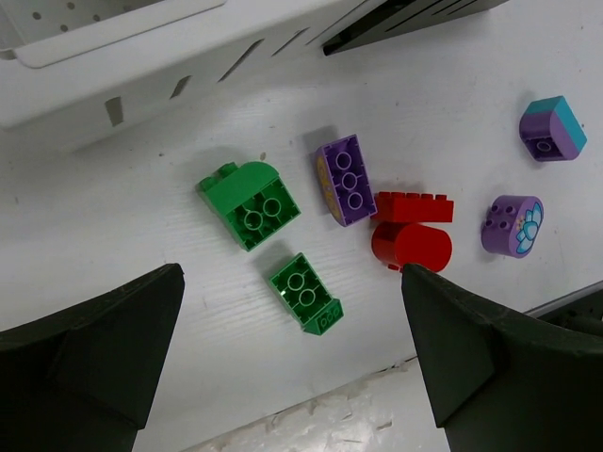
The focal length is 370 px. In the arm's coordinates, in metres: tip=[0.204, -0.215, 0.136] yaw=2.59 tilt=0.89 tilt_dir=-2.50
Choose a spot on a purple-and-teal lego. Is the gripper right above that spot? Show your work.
Purple-and-teal lego: at (550, 127)
Going straight down, the gripper lands at: (222, 239)
Offset right in the picture ~ 0.312 m
Offset up in the picture ~ 0.098 m
Picture right, in the arm's axes = (cos(yaw), sin(yaw)) = (cos(2.59), sin(2.59)) = (-0.852, 0.524)
Picture up, in the arm's axes = (-sin(yaw), cos(yaw)) = (-0.524, -0.852)
Move = offset right * picture right + offset up * picture up = 0.312 * (-0.852, 0.524) + 0.098 * (-0.524, -0.852) = (-0.317, 0.080) m
Target = tip + move = (0.204, -0.215) + (-0.317, 0.080) = (-0.113, -0.135) m
Length of the move = sqrt((-0.317)**2 + 0.080**2) = 0.327 m
Lined up (within 0.02 m)? 0.327 >= 0.02, so no
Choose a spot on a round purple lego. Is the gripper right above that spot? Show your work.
Round purple lego: at (511, 226)
Going straight down, the gripper lands at: (222, 239)
Offset right in the picture ~ 0.268 m
Offset up in the picture ~ 0.003 m
Picture right, in the arm's axes = (cos(yaw), sin(yaw)) = (cos(2.59), sin(2.59)) = (-0.852, 0.524)
Picture up, in the arm's axes = (-sin(yaw), cos(yaw)) = (-0.524, -0.852)
Move = offset right * picture right + offset up * picture up = 0.268 * (-0.852, 0.524) + 0.003 * (-0.524, -0.852) = (-0.230, 0.138) m
Target = tip + move = (0.204, -0.215) + (-0.230, 0.138) = (-0.026, -0.077) m
Length of the move = sqrt((-0.230)**2 + 0.138**2) = 0.268 m
Lined up (within 0.02 m)? 0.268 >= 0.02, so no
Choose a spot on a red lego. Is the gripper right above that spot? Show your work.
Red lego: at (411, 231)
Going straight down, the gripper lands at: (222, 239)
Offset right in the picture ~ 0.146 m
Offset up in the picture ~ 0.004 m
Picture right, in the arm's axes = (cos(yaw), sin(yaw)) = (cos(2.59), sin(2.59)) = (-0.852, 0.524)
Picture up, in the arm's axes = (-sin(yaw), cos(yaw)) = (-0.524, -0.852)
Move = offset right * picture right + offset up * picture up = 0.146 * (-0.852, 0.524) + 0.004 * (-0.524, -0.852) = (-0.126, 0.073) m
Target = tip + move = (0.204, -0.215) + (-0.126, 0.073) = (0.078, -0.142) m
Length of the move = sqrt((-0.126)**2 + 0.073**2) = 0.146 m
Lined up (within 0.02 m)? 0.146 >= 0.02, so no
